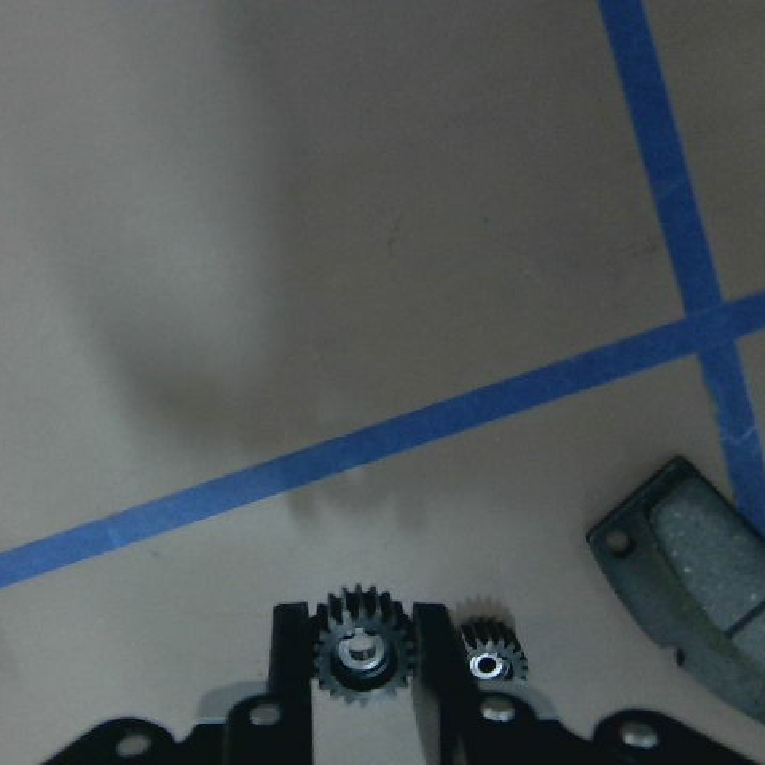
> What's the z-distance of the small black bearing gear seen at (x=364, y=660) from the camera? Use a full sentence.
Along the camera's viewing axis, the small black bearing gear seen at (x=364, y=660) is 146 millimeters out.
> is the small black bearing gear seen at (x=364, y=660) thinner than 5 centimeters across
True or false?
True
